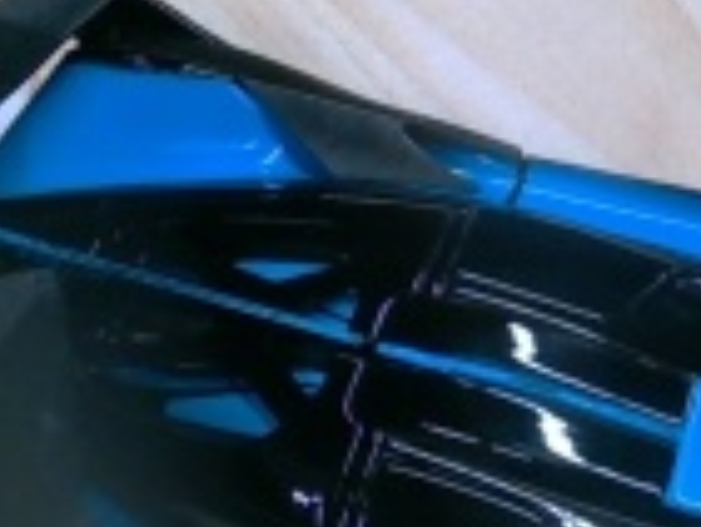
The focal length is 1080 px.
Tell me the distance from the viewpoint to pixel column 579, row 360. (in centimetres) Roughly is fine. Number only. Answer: 9
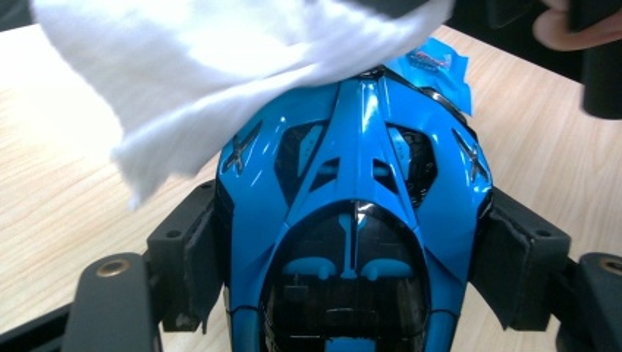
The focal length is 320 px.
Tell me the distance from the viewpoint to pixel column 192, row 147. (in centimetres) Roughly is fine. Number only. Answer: 10
